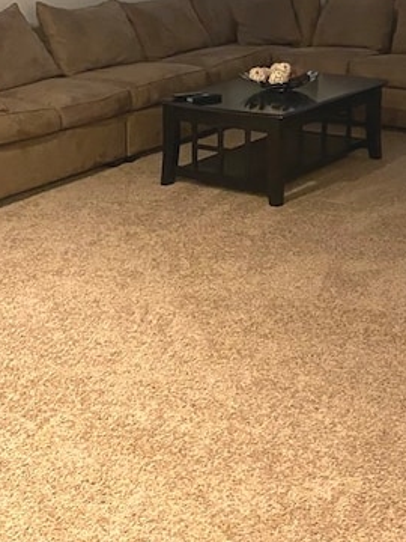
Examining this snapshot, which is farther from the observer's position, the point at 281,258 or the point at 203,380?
the point at 281,258

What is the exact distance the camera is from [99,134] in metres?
5.06

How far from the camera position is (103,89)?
510 centimetres

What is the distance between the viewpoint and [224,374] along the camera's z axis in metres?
3.03

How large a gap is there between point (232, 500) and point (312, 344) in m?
0.88

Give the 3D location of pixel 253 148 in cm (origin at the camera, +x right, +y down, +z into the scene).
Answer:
(27, -65, 522)

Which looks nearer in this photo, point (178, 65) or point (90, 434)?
point (90, 434)

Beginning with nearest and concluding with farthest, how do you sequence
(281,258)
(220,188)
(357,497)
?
(357,497) < (281,258) < (220,188)

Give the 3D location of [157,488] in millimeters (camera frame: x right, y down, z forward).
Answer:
(-111, 517, 2481)

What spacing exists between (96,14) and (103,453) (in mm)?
3777

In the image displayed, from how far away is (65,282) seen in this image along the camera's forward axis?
12.2 feet

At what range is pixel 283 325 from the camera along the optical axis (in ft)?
11.0

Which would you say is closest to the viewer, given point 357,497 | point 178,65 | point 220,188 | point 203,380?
point 357,497

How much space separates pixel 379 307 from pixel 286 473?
1089 millimetres

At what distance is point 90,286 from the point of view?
12.0 ft

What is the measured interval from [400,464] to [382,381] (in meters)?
0.43

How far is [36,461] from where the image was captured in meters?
2.60

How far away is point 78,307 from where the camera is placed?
3493 millimetres

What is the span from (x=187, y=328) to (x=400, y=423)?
0.85 metres

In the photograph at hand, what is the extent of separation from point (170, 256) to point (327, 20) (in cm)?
325

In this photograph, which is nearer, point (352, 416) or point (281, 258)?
point (352, 416)

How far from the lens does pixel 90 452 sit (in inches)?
104

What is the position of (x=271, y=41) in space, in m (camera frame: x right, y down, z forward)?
(0.48, -1.59, 6.78)
